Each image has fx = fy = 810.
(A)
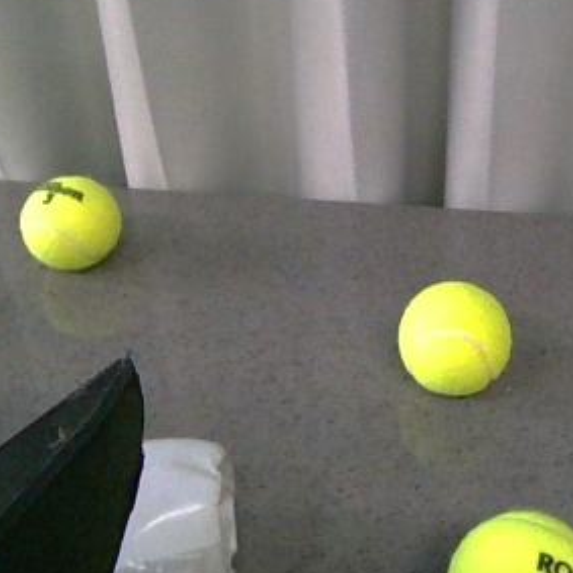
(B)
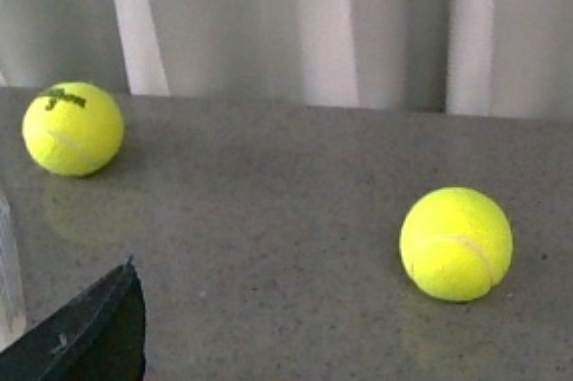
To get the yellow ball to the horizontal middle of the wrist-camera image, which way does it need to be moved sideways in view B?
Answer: left
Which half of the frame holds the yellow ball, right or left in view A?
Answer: left
